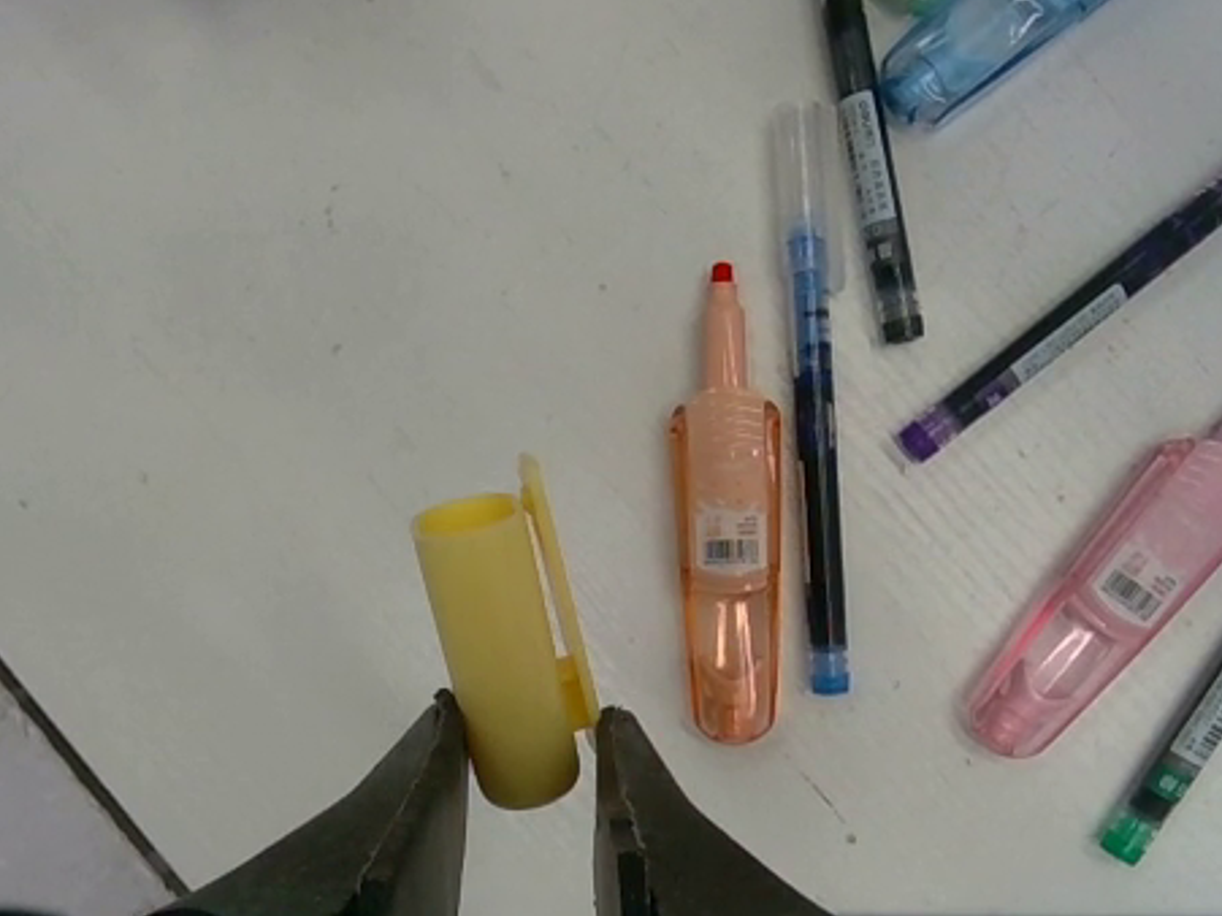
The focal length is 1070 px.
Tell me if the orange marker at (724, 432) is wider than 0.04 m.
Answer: No.
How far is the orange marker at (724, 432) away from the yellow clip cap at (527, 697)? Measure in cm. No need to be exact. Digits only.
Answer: 14
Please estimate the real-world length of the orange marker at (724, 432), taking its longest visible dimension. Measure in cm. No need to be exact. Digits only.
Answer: 12
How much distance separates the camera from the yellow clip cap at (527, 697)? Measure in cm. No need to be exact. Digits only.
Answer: 14
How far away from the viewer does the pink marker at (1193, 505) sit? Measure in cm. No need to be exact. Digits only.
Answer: 24
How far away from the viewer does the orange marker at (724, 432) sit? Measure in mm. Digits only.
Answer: 254
